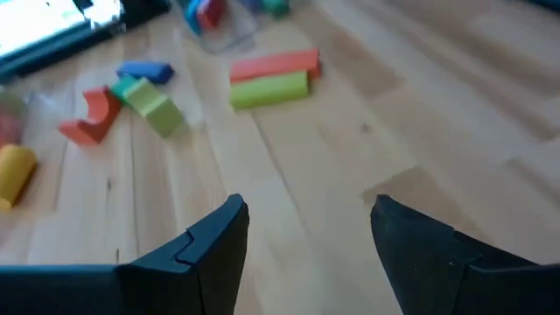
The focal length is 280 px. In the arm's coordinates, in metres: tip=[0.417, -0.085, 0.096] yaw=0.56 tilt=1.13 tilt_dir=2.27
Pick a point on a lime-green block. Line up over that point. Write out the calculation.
Lime-green block: at (269, 90)
Spot straight below the gripper: (338, 282)
Offset right in the picture: about -0.037 m
Offset up in the picture: about 0.166 m
Picture right, in the arm's axes = (cos(yaw), sin(yaw)) = (cos(0.56), sin(0.56)) = (0.847, 0.531)
Picture up, in the arm's axes = (-sin(yaw), cos(yaw)) = (-0.531, 0.847)
Move = offset right * picture right + offset up * picture up = -0.037 * (0.847, 0.531) + 0.166 * (-0.531, 0.847) = (-0.119, 0.121) m
Target = tip + move = (0.417, -0.085) + (-0.119, 0.121) = (0.298, 0.036) m
Distance to move = sqrt((-0.119)^2 + 0.121^2) = 0.170 m
Lined up before the move (within 0.02 m)? 0.170 >= 0.02, so no
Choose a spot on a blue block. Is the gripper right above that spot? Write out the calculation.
Blue block: at (156, 71)
Spot straight below the gripper: (338, 282)
Offset right in the picture: about -0.170 m
Offset up in the picture: about 0.237 m
Picture right, in the arm's axes = (cos(yaw), sin(yaw)) = (cos(0.56), sin(0.56)) = (0.847, 0.531)
Picture up, in the arm's axes = (-sin(yaw), cos(yaw)) = (-0.531, 0.847)
Move = offset right * picture right + offset up * picture up = -0.170 * (0.847, 0.531) + 0.237 * (-0.531, 0.847) = (-0.270, 0.110) m
Target = tip + move = (0.417, -0.085) + (-0.270, 0.110) = (0.147, 0.025) m
Distance to move = sqrt((-0.270)^2 + 0.110^2) = 0.292 m
Lined up (within 0.02 m)? 0.292 >= 0.02, so no
